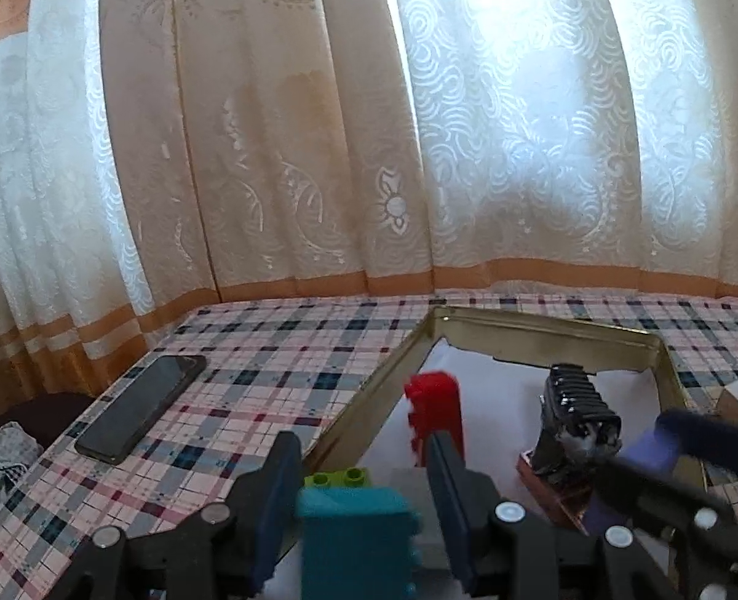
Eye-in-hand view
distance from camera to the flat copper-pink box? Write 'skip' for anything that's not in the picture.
approx. 153 millimetres

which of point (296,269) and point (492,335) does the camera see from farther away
point (296,269)

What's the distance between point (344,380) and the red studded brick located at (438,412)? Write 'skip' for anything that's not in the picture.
approx. 154 millimetres

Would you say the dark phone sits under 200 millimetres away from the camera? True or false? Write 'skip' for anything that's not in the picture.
false

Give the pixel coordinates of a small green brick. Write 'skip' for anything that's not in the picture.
(336,478)

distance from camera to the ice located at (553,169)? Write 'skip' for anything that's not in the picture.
skip

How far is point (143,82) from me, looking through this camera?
approx. 384 millimetres

